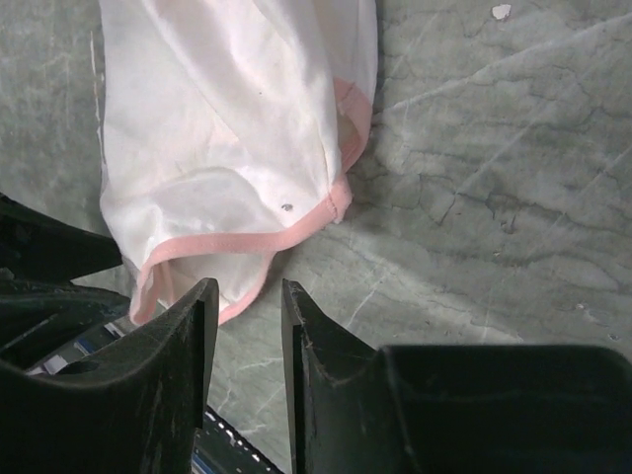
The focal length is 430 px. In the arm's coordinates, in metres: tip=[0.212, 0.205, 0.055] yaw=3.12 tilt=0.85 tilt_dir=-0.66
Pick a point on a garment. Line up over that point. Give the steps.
Garment: at (239, 78)
Going straight down, the gripper lands at: (324, 248)
Offset right in the image ≈ -0.035 m
Offset up in the image ≈ 0.066 m
Image right, in the arm's axes = (cos(yaw), sin(yaw)) = (cos(3.12), sin(3.12)) = (-1.000, 0.022)
Image up, in the arm's axes = (-sin(yaw), cos(yaw)) = (-0.022, -1.000)
Move = offset right × image right + offset up × image up = -0.035 × (-1.000, 0.022) + 0.066 × (-0.022, -1.000) = (0.034, -0.067) m
Target = tip + move = (0.212, 0.205) + (0.034, -0.067) = (0.246, 0.138) m
Distance to move = √(0.034² + (-0.067)²) = 0.075 m
Lined up already (within 0.02 m)? 0.075 ≥ 0.02, so no
